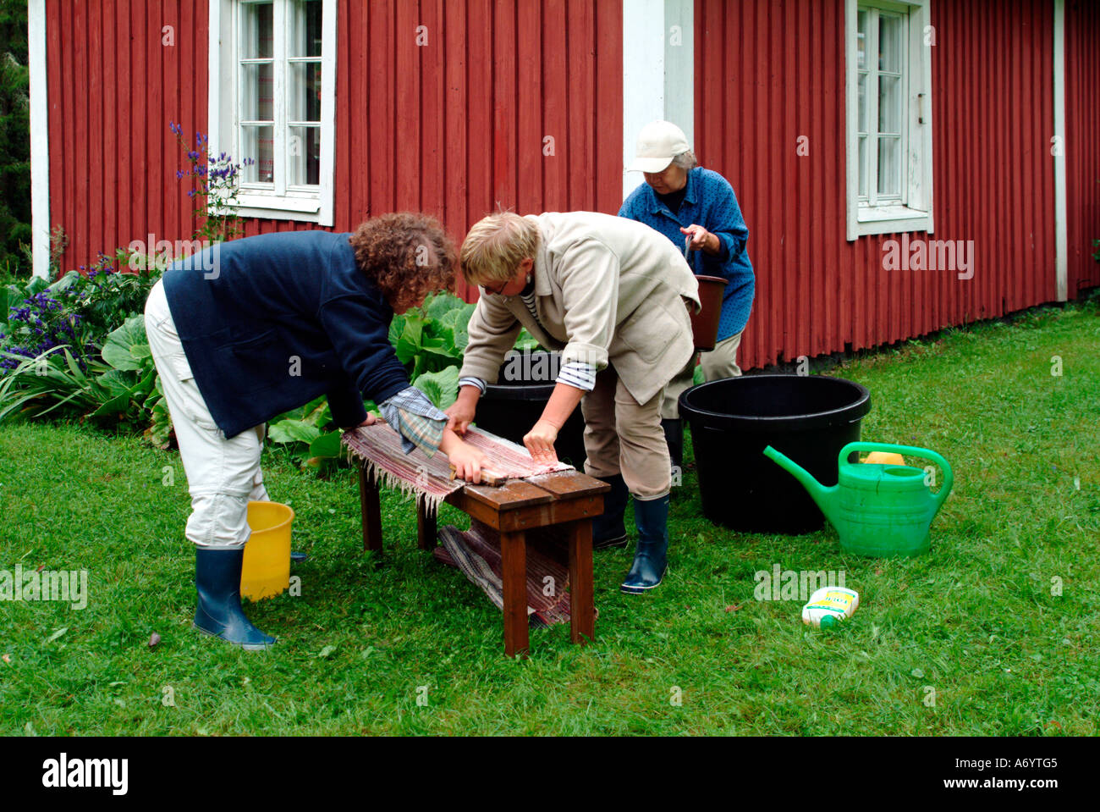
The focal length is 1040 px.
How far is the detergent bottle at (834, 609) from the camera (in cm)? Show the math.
Edges: (803, 606), (858, 606)
Real span ≈ 18.7 cm
Apparent span = 858 - 803 = 55 px
Distance from the camera = focal length × real span / apparent span = 1040 × 18.7 / 55 = 353.6 cm
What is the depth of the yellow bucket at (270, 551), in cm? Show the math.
Edges: (269, 501), (261, 599)
Real span ≈ 36.2 cm
Apparent span = √((269 - 261)² + (599 - 501)²) = 98 px
Distance from the camera = focal length × real span / apparent span = 1040 × 36.2 / 98 = 384.2 cm
